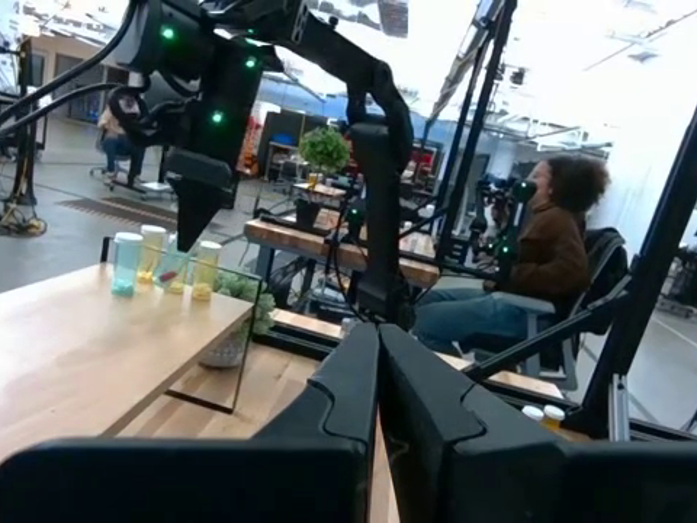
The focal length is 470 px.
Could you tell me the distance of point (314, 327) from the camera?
0.90 meters

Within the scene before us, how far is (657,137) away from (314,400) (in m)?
5.28

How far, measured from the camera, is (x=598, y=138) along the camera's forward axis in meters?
4.63

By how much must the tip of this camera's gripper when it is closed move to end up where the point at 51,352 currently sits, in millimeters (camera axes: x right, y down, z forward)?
(-237, 50, 245)

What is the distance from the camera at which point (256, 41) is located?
17.03 inches

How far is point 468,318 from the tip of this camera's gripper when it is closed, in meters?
1.95

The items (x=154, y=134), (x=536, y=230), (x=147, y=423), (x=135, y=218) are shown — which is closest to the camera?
(x=154, y=134)

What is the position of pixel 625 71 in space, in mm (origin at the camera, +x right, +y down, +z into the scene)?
(2582, -1769, 4400)

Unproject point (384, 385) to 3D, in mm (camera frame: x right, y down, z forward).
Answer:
(7, 23, 86)

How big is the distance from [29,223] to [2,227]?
0.20 metres

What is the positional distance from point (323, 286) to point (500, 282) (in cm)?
131.1

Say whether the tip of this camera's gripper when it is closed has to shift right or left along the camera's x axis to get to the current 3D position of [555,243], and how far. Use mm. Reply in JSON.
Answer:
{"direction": "right", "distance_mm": 814}

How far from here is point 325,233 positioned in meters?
1.93

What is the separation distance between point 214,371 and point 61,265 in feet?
9.86

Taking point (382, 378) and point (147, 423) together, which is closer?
point (382, 378)

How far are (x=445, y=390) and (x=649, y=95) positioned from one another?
5.32 meters

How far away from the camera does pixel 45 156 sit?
5664 mm

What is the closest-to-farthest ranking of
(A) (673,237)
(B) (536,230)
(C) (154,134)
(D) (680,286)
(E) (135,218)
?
(C) (154,134), (A) (673,237), (B) (536,230), (E) (135,218), (D) (680,286)

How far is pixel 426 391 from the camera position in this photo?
71mm

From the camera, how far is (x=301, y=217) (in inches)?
82.09

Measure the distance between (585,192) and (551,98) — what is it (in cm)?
331.0

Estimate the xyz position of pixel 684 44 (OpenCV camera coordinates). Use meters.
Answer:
(2.891, -1.867, 4.057)

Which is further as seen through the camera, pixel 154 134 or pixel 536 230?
pixel 536 230

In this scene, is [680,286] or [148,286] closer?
[148,286]

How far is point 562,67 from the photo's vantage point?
4526 millimetres

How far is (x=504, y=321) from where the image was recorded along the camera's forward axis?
6.390 feet

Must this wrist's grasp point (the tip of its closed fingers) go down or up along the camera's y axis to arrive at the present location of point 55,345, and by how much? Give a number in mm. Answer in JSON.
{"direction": "down", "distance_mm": 46}
